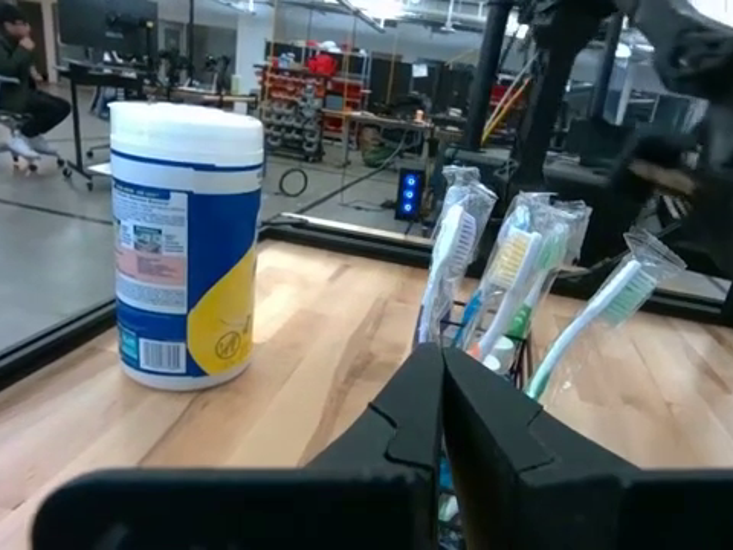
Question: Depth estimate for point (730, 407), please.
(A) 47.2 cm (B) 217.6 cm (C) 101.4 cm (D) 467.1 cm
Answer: A

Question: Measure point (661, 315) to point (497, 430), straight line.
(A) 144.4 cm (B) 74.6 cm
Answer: B

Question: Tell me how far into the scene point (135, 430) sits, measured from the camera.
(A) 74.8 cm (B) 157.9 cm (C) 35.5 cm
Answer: C

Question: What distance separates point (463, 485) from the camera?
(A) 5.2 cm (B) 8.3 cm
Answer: B

